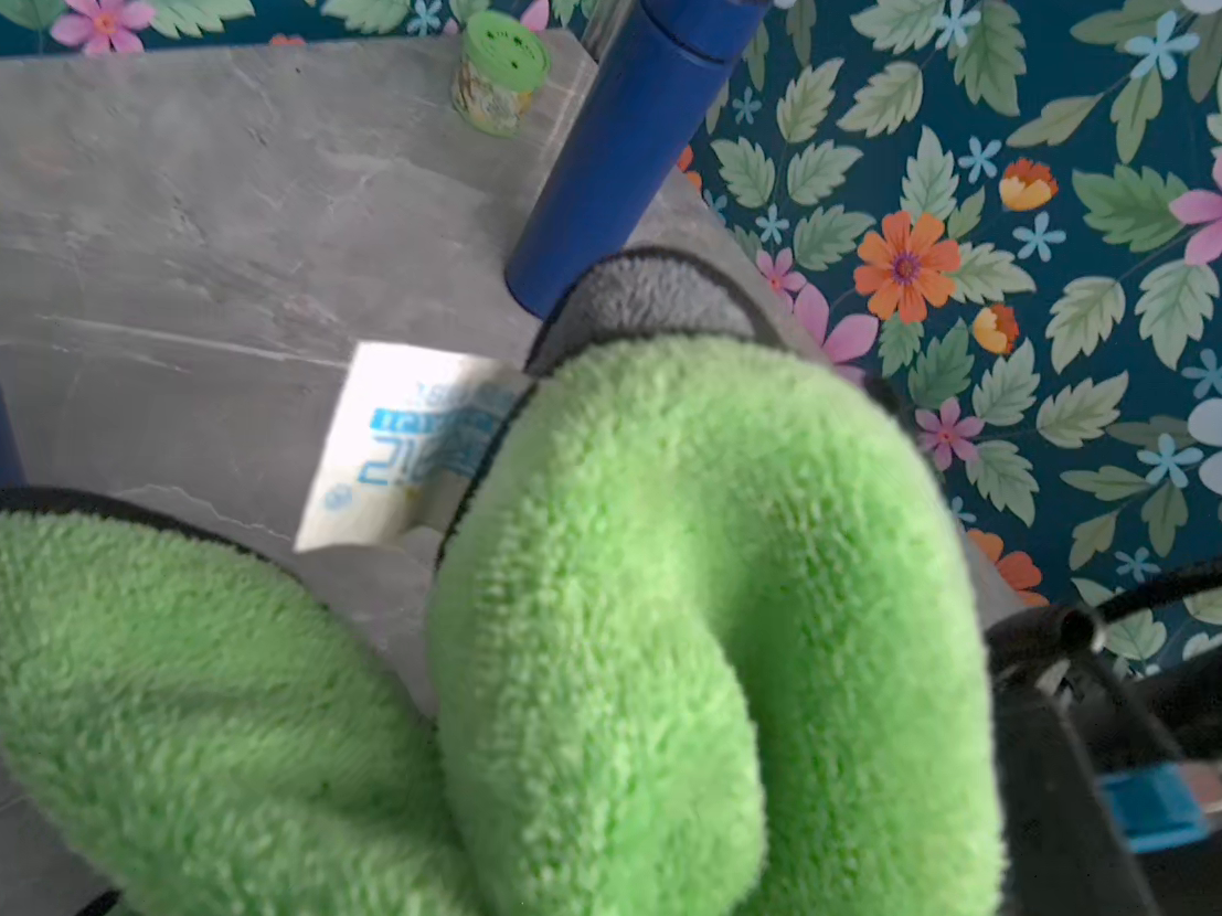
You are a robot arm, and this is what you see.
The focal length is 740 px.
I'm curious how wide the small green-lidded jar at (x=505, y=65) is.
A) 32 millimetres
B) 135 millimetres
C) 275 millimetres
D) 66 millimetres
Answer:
D
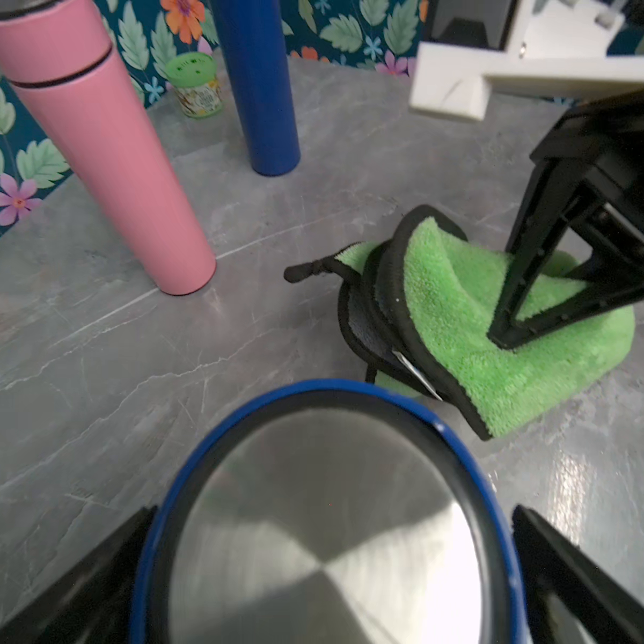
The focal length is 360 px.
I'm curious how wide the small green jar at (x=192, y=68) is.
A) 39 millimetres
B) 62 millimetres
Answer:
B
